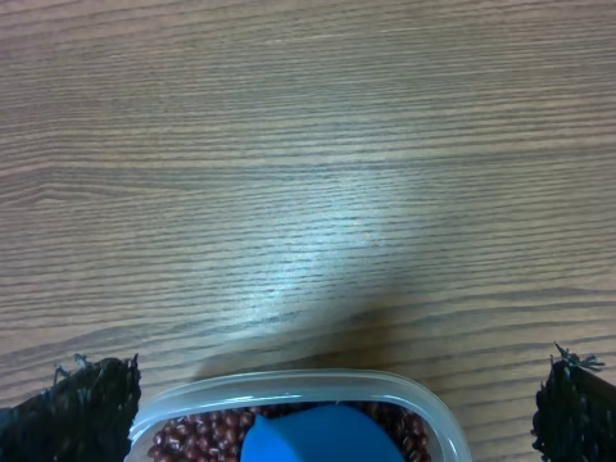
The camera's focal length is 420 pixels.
fingertips to the blue scoop at (329, 434):
0.087 m
